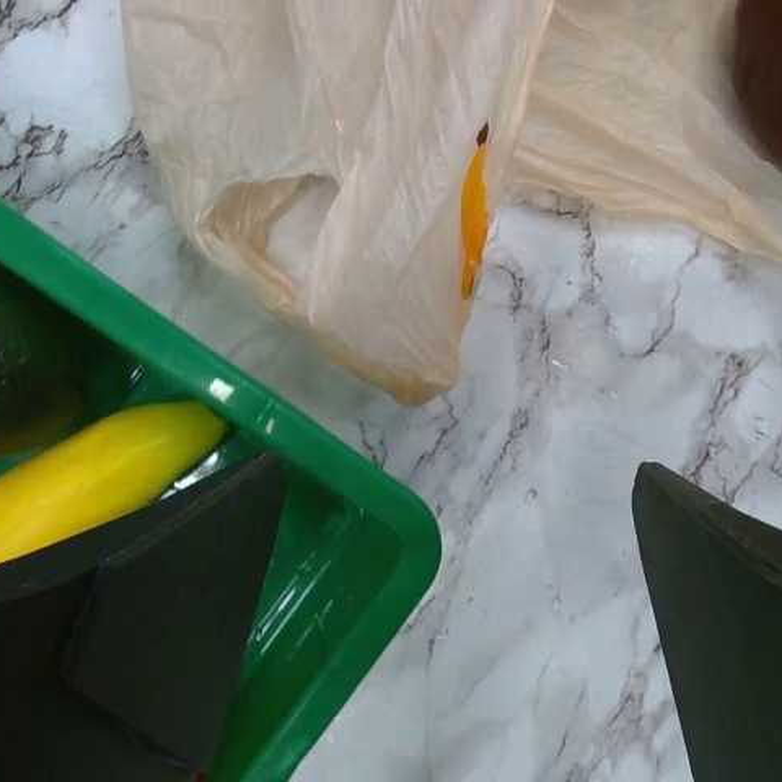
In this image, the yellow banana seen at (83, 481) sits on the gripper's left.
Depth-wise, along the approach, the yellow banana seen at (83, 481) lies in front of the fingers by 0.5 inches.
